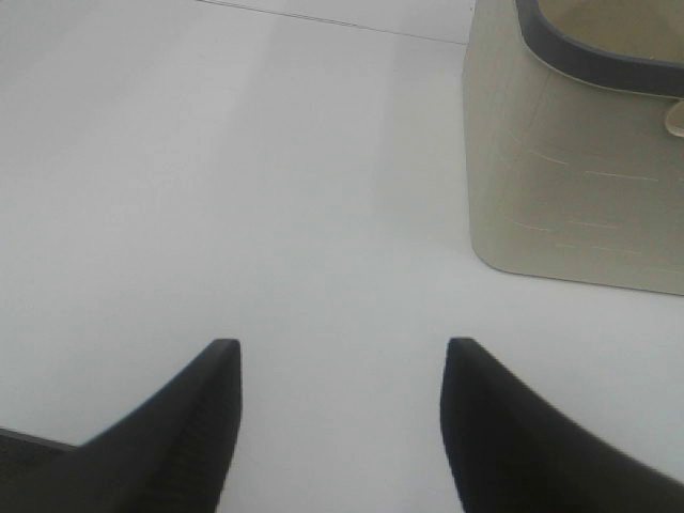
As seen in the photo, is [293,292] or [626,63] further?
[293,292]

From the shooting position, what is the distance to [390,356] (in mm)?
393

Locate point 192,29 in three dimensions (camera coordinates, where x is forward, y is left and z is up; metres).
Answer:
(0.660, 0.183, 0.256)

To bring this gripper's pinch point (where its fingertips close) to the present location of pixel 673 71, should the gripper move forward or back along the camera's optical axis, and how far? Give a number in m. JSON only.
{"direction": "forward", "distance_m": 0.159}

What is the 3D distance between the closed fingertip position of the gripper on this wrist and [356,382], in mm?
267

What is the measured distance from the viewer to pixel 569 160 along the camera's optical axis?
342mm

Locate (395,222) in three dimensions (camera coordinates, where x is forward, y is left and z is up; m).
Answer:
(0.477, -0.048, 0.014)

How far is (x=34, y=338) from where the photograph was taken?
1.265 ft

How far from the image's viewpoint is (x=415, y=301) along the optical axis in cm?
42.5

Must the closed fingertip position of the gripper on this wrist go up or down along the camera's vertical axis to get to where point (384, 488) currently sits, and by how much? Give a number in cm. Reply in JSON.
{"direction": "down", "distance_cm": 12.4}

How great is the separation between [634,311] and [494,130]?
18.5cm

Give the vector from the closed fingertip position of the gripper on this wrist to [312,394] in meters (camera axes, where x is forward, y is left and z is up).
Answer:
(0.250, 0.021, -0.077)

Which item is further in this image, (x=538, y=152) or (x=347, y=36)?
(x=347, y=36)

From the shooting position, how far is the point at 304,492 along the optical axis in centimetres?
33.0

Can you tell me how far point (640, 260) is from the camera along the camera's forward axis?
40.7cm

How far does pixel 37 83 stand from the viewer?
0.571 meters

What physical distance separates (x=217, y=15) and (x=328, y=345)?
1.596 ft

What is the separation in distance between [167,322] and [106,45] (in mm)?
392

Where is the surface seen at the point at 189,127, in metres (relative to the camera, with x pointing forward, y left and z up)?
(0.542, 0.154, 0.112)

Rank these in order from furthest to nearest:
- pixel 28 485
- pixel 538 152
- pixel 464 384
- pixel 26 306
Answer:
pixel 26 306, pixel 538 152, pixel 464 384, pixel 28 485

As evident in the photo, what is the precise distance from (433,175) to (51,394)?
14.31 inches

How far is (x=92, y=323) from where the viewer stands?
0.396 metres

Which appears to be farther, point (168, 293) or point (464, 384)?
point (168, 293)

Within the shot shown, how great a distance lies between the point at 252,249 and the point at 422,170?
188mm

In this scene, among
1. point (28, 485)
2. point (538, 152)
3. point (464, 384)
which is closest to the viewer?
point (28, 485)

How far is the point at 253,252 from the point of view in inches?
17.54

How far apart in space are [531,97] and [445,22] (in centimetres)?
42.7
